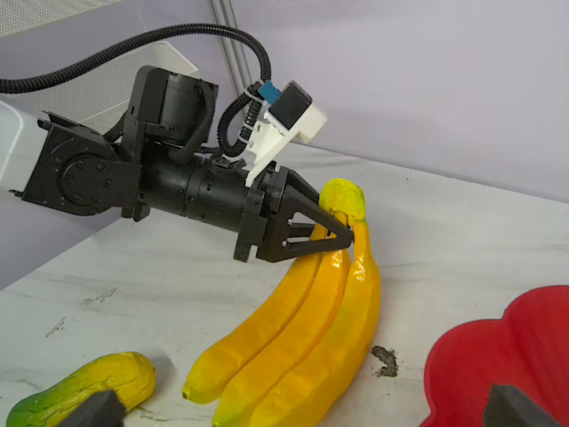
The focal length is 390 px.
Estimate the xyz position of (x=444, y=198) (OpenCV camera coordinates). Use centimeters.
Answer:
(20.5, -1.9, 49.0)

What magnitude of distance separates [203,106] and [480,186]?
0.358m

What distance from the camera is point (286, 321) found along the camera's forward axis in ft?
1.106

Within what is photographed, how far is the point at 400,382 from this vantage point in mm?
321

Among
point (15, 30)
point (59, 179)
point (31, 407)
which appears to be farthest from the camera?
point (15, 30)

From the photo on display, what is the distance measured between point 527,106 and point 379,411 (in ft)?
1.157

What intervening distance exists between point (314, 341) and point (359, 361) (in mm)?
39

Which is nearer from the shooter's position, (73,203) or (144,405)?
(73,203)

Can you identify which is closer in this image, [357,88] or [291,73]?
[357,88]

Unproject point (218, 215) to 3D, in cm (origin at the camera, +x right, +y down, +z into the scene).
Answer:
(-5.9, 0.0, 35.8)

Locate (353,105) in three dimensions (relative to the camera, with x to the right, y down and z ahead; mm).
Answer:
(114, -170, 632)

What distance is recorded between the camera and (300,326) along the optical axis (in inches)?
12.86

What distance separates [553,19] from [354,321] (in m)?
0.344

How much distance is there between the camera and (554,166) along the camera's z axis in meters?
0.444

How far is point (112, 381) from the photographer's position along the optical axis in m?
0.351

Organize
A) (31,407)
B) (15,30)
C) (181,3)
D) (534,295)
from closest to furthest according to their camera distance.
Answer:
1. (534,295)
2. (31,407)
3. (15,30)
4. (181,3)

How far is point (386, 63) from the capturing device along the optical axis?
54.1cm

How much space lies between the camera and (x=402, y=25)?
49.5cm

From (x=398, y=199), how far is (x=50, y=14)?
51.3 cm

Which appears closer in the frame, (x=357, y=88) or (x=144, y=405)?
(x=144, y=405)

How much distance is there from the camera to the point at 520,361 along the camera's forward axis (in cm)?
27.6

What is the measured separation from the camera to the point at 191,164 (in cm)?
35.7

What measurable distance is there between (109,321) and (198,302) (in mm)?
110
